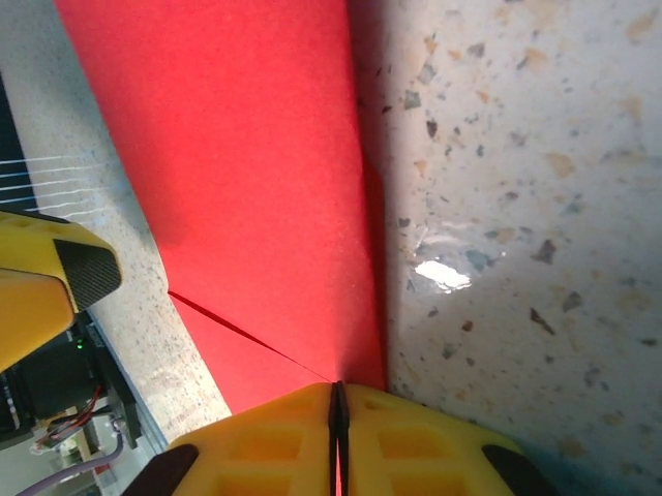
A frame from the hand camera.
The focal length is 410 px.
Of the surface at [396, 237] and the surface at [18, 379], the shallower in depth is the surface at [396, 237].
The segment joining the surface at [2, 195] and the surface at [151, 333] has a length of 51 centimeters.
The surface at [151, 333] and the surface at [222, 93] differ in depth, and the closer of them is the surface at [222, 93].
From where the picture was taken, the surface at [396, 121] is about 7 centimeters away.
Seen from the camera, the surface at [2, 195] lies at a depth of 57 centimeters.
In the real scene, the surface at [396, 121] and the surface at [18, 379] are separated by 45 centimeters, point to point.
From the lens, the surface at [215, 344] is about 14 centimeters away.
